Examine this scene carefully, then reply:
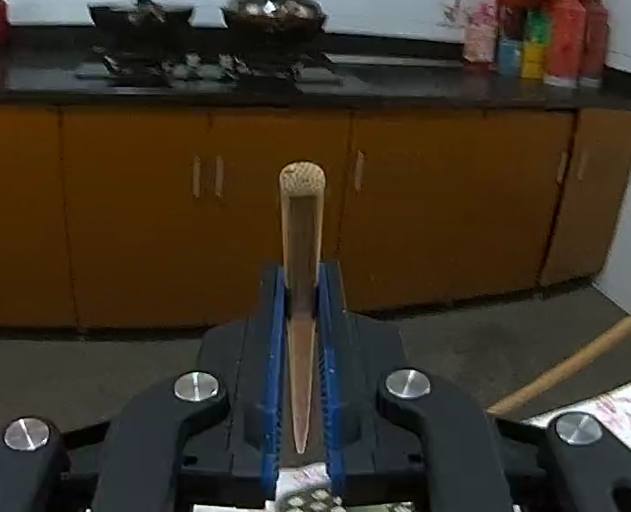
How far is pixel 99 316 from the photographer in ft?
4.97

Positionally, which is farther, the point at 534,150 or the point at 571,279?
the point at 571,279

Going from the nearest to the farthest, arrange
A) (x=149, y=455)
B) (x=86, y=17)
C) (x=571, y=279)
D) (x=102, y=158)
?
(x=149, y=455) < (x=102, y=158) < (x=86, y=17) < (x=571, y=279)

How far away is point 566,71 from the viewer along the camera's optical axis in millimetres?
1782

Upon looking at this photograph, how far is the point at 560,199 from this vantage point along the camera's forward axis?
1.78 metres

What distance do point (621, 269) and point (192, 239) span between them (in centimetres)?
162.4

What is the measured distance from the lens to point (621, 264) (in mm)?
1963

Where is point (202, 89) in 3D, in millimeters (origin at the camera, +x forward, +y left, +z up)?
(1302, 282, 409)

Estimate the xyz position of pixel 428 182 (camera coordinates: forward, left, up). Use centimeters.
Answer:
(159.2, -33.3, 21.2)

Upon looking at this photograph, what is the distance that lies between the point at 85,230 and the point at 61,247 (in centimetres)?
8.9

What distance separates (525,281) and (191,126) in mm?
1310

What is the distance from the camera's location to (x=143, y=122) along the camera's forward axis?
1.27 meters

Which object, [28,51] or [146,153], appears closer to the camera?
[146,153]

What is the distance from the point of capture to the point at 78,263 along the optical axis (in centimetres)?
141.2

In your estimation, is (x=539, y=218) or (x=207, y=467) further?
(x=539, y=218)

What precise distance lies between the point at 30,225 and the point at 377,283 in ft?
3.39

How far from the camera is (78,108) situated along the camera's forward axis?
47.71 inches

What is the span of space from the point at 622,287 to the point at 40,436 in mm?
2283

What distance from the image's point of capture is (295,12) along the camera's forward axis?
1.44 m

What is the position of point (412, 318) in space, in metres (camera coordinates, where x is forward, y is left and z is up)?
(1.867, -0.328, -0.220)

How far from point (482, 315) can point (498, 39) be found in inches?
40.89

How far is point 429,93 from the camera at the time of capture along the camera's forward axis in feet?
4.90

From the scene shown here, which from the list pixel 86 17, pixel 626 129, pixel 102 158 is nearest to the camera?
pixel 102 158
